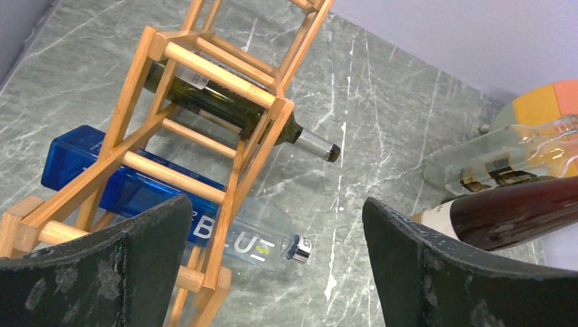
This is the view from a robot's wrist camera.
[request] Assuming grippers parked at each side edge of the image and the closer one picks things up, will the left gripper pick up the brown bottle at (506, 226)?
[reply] No.
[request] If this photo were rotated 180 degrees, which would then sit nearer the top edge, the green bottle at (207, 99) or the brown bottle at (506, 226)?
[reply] The brown bottle.
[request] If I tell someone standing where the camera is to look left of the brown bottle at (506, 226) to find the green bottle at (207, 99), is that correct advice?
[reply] Yes.
